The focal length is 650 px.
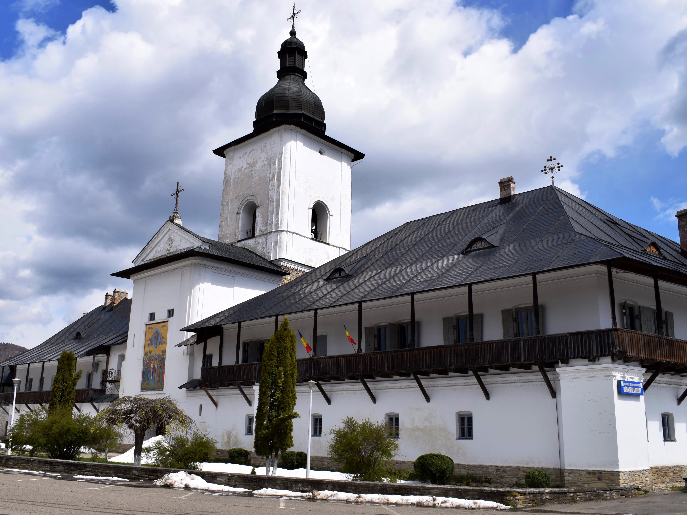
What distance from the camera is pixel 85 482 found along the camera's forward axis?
699 inches

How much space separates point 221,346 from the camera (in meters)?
29.1

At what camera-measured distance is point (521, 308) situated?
2070 centimetres

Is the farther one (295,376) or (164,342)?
(164,342)

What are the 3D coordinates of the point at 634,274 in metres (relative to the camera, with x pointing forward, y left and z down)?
(20.13, -8.94, 0.52)

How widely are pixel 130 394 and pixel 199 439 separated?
45.9 feet

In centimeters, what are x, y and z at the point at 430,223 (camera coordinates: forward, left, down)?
(3015, -405, -158)

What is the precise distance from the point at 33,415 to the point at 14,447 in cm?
134

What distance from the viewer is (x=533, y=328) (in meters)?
20.3

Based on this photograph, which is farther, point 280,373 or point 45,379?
point 45,379

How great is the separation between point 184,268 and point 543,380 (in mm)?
20052

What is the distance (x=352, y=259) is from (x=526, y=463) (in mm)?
13987

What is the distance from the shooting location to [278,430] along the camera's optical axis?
19.3 metres

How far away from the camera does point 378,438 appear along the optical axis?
19462 millimetres

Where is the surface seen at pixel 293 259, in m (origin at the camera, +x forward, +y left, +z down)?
(36.66, 2.82, 0.10)

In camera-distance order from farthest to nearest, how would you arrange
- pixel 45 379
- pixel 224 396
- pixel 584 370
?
1. pixel 45 379
2. pixel 224 396
3. pixel 584 370

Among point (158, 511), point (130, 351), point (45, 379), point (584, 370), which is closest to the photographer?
point (158, 511)

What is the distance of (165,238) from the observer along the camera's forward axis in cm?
3600

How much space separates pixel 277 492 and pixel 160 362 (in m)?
18.8

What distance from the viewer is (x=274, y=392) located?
19.9 m

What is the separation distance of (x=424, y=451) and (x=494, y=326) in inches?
185

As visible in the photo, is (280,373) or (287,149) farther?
(287,149)

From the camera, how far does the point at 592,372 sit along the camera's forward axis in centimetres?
1755
